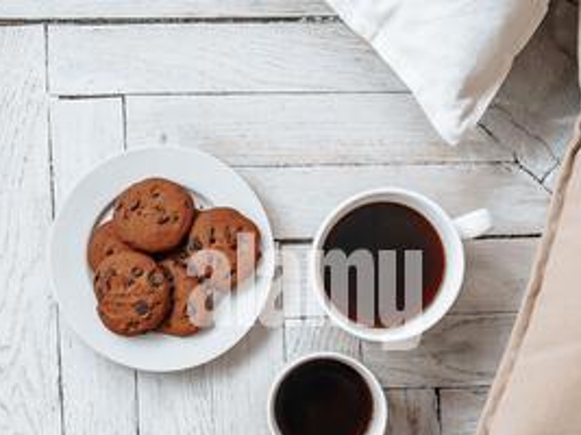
Prompt: How far back from the lens is the stack of cookies? (Unit: mm)
Response: 1198

Prompt: The stack of cookies: how wide? (Unit: mm)
Response: 125

Prompt: What depth does the camera see the white coffee cup at 451,262 at? (Unit: mm)
Response: 1176

Prompt: Could you tell me the width of the white ceramic plate? (Unit: mm)
Response: 163

Prompt: Give the 3D distance separating the white painted wood plank at 16,279 and the stack of cookies at 168,259. (Unit: mm)
Response: 123

Prompt: Would the chocolate chip cookie at 153,216 go between two walls 80 mm apart? Answer yes or no.
Response: Yes.

Prompt: Measure the width of the white coffee cup at 451,262 from the image. (Unit: mm)
Response: 106

